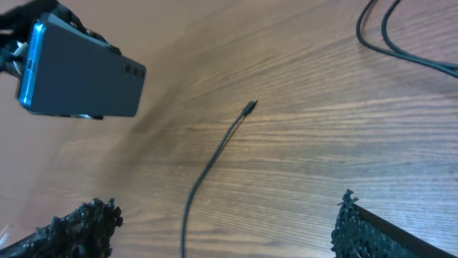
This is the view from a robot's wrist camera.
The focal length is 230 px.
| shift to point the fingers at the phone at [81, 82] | 5.8 inches left, 0.7 inches up. |
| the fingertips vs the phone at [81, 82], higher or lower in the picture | Lower. |
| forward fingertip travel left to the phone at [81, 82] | 6.2 inches. |
